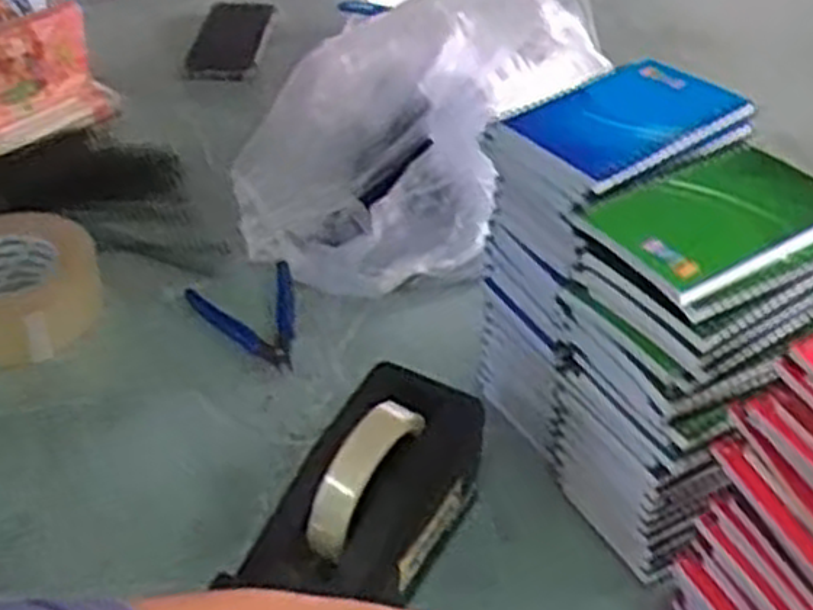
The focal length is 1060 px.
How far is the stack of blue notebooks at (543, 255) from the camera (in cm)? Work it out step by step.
Opposite edges: (696, 76), (491, 405)
True size: about 25.2 cm
Size in the image = sqrt((696 - 491)^2 + (405 - 76)^2) = 388 px
Depth = focal length * true size / size in the image = 1060 * 25.2 / 388 = 68.8 cm
